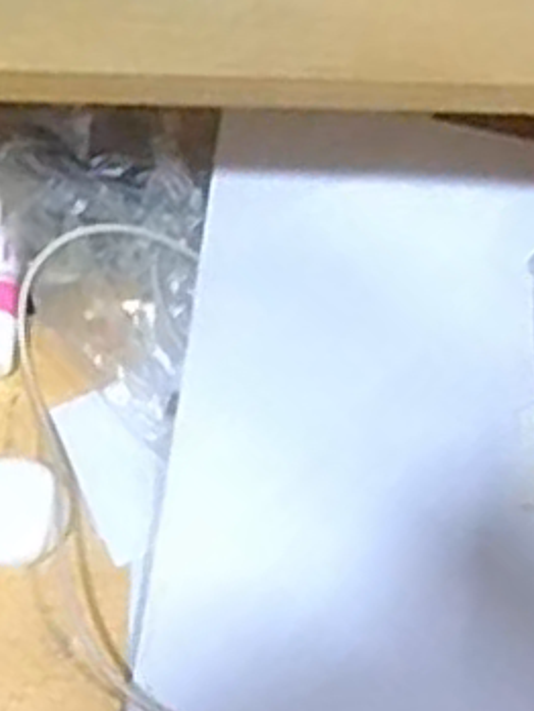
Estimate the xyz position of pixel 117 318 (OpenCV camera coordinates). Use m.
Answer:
(-0.068, -0.016, 0.535)

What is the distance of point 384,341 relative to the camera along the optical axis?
0.53m

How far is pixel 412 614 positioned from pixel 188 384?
0.470ft

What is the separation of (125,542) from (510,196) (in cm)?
24.3

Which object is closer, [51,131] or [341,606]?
[341,606]

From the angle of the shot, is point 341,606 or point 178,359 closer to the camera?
point 341,606

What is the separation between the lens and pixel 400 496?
49.4 centimetres

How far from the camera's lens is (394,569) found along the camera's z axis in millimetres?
479

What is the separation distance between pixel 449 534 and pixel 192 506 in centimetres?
11.2

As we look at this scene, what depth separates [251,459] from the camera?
503 millimetres

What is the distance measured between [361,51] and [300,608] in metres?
0.22

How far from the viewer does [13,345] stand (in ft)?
1.75

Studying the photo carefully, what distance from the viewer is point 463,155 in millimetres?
557

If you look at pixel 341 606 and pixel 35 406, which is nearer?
pixel 341 606

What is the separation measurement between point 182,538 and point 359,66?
20.3 cm

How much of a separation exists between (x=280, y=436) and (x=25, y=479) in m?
0.11

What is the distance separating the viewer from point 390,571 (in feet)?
1.57

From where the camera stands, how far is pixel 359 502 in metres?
0.49

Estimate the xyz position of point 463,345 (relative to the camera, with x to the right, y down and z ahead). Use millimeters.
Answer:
(90, -4, 522)

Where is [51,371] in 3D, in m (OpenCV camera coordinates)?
(-0.098, 0.008, 0.533)

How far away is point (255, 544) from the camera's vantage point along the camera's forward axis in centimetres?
48.7
